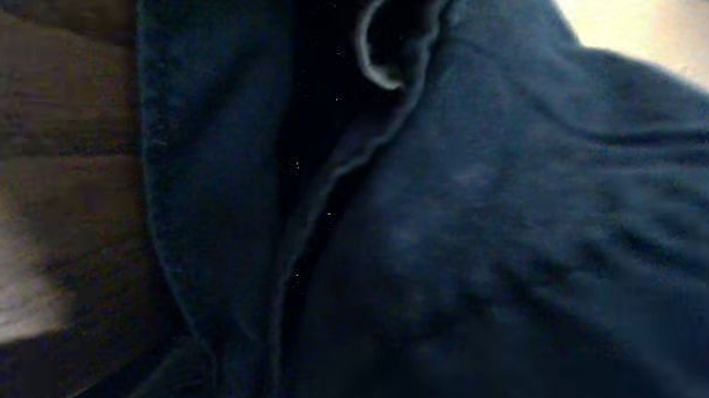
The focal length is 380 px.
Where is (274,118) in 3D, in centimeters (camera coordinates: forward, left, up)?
(7.2, 1.5, 1.5)

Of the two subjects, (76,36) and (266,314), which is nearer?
(76,36)

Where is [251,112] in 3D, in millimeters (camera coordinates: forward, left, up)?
(68, 19, 16)

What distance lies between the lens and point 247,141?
0.221 ft

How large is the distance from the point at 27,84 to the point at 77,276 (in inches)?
1.10

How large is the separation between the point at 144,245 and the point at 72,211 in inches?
0.53

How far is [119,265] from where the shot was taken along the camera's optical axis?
6.1cm

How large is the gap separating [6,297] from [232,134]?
0.04 metres

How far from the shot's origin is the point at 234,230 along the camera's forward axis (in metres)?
0.07

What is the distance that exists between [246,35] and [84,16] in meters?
0.03

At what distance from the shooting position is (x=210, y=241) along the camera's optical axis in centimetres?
6.5

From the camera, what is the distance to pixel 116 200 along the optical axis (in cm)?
5.6

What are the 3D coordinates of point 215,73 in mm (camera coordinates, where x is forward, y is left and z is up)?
(61, 23, 20)

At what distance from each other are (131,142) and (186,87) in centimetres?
1.2

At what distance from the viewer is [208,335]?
0.07 m

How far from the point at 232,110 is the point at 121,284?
0.04 m

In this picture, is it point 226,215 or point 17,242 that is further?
point 226,215

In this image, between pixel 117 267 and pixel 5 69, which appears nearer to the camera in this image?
pixel 5 69

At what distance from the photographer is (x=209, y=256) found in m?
0.07

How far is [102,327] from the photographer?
2.43 inches

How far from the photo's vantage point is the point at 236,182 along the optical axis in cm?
6.7
